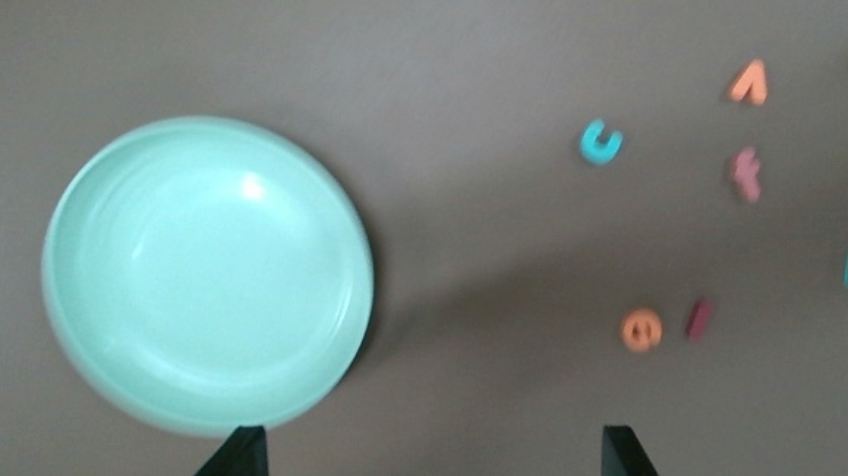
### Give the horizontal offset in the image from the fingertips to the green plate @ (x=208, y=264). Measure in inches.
6.3 inches to the left

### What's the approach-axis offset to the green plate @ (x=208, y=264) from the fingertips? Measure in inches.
7.9 inches

